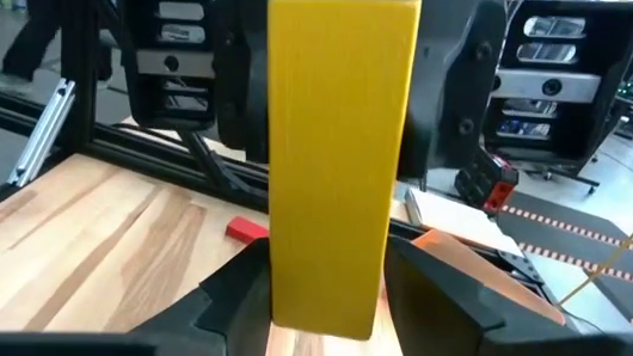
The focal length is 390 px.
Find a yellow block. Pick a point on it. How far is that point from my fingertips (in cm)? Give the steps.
Where the fingertips would meet: pixel (327, 256), depth ≈ 10.9 cm
Yellow block: pixel (340, 32), depth ≈ 7.0 cm
Forward = object depth − fingertip depth = 7.0 − 10.9 = -3.9 cm
Right of the fingertips ≈ -0.1 cm
Down from the fingertips ≈ -4.7 cm
Total distance = √(forward² + right² + down²) = √((-3.9)² + (-0.1)² + (-4.7)²) = 6.1 cm
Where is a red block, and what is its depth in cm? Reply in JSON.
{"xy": [245, 231], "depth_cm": 51.1}
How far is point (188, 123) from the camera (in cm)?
16.5
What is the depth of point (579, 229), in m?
3.178
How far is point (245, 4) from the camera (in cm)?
12.7
